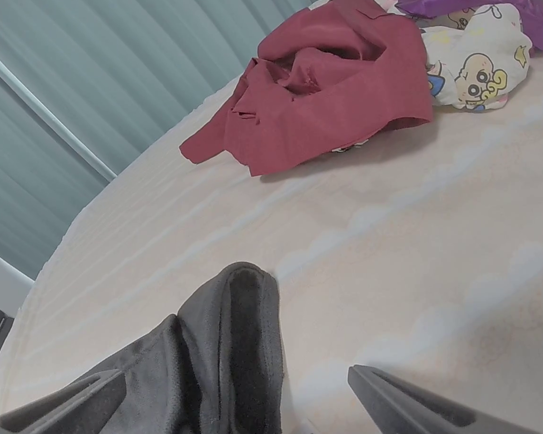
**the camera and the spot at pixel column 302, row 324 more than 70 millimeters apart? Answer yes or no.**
yes

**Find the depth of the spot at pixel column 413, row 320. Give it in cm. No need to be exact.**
10 centimeters

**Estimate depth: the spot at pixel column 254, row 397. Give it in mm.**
101 millimeters

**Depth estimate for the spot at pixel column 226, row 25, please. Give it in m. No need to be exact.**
1.18 meters

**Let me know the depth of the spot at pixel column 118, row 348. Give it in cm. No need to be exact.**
18 centimeters

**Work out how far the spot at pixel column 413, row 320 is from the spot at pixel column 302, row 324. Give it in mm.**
58 millimeters

